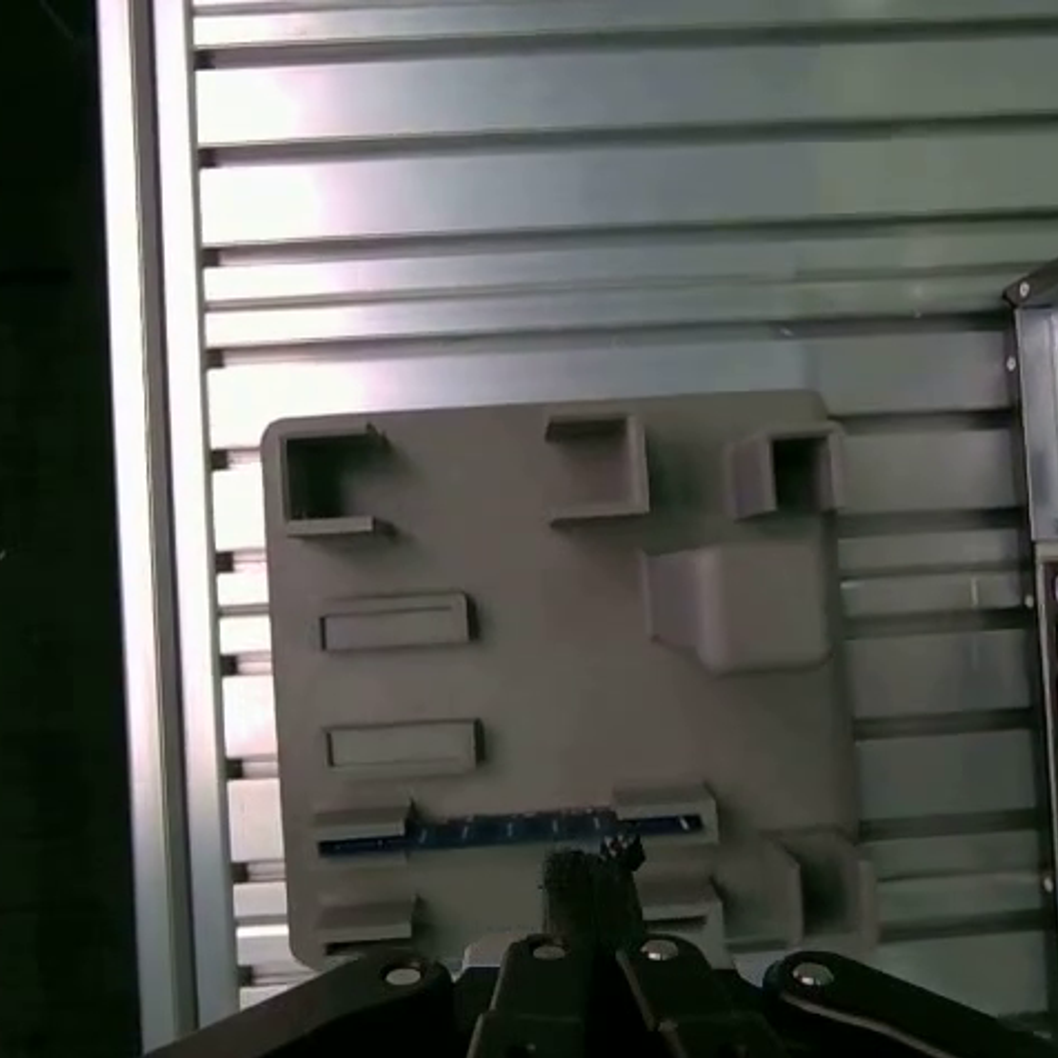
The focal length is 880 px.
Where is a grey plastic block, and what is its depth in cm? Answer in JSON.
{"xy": [741, 605], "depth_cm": 19.7}
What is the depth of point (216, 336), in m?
0.344
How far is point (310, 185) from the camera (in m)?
0.345
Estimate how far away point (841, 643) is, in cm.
34.0
